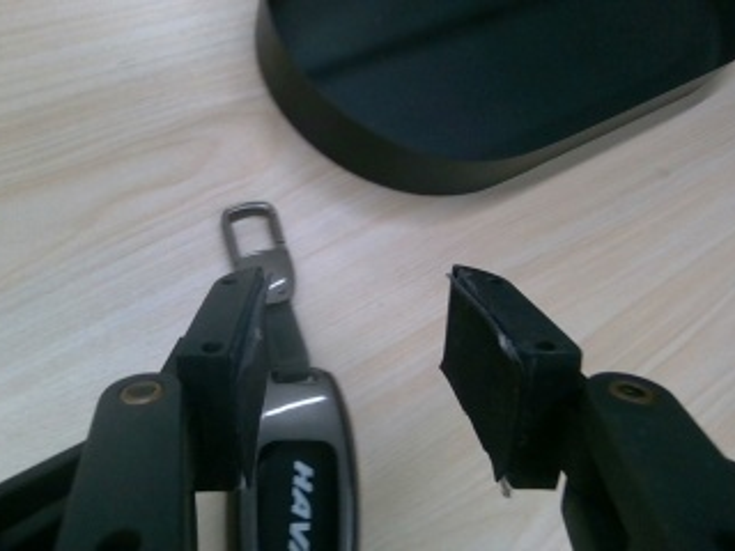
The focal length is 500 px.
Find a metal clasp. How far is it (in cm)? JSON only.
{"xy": [272, 258], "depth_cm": 18.6}
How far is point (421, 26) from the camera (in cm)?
24.5
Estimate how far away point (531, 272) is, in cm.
21.3
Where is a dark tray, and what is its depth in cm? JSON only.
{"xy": [439, 92], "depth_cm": 23.4}
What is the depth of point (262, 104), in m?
0.212
